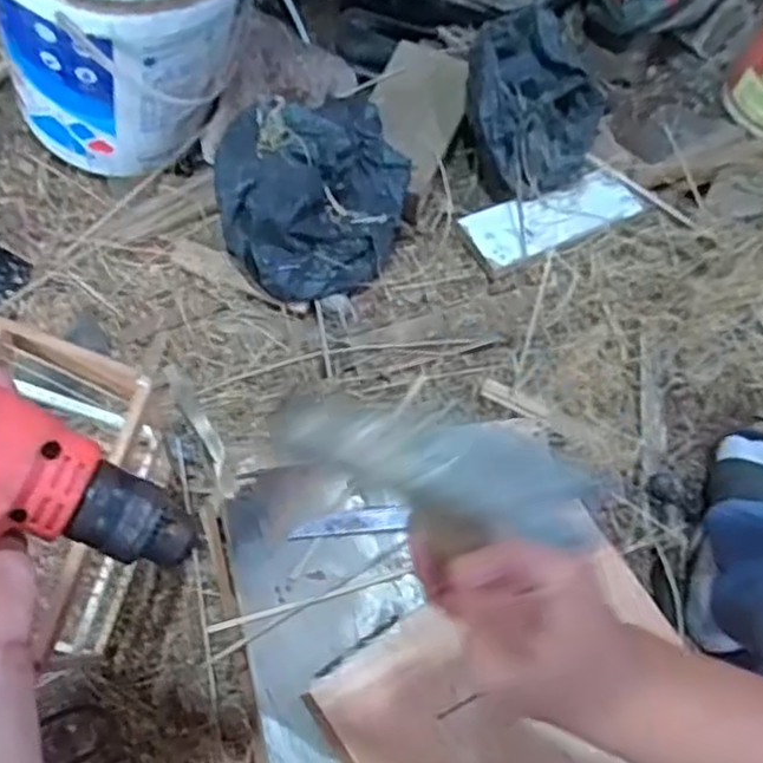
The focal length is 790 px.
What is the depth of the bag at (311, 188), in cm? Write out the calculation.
Edge pixels: (301, 102), (301, 306)
True size ≈ 24.6 cm
Apparent size = 306 - 102 = 204 px
Depth = focal length · true size / apparent size = 790 · 24.6 / 204 = 95.3 cm
